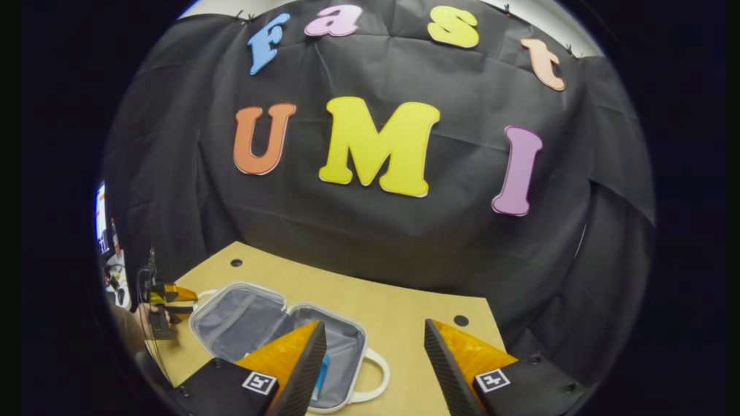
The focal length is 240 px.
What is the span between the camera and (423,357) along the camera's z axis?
0.496m

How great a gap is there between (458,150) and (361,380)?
29.75 inches

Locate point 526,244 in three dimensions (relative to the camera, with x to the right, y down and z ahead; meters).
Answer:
(0.533, 0.124, 0.689)

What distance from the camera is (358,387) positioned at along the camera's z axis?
0.394 metres

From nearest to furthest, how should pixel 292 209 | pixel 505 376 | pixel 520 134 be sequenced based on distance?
pixel 505 376
pixel 520 134
pixel 292 209

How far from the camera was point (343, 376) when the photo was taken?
388mm

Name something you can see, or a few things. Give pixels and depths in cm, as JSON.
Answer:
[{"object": "suitcase", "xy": [343, 340], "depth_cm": 52.2}, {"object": "table", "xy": [411, 392], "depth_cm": 38.2}]

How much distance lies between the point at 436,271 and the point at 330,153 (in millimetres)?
574

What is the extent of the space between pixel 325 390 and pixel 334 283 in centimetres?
46.8

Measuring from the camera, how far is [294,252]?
88.9 cm

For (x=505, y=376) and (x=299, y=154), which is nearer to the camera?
(x=505, y=376)

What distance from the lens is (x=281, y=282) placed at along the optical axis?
75.5 centimetres

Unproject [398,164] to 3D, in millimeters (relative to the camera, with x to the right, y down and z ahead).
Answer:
(87, -154, 729)

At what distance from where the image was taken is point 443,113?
0.668 m

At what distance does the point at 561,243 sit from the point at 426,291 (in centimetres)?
54.9

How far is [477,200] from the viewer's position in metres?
0.680

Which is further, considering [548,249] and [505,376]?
[548,249]

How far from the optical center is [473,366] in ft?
0.263
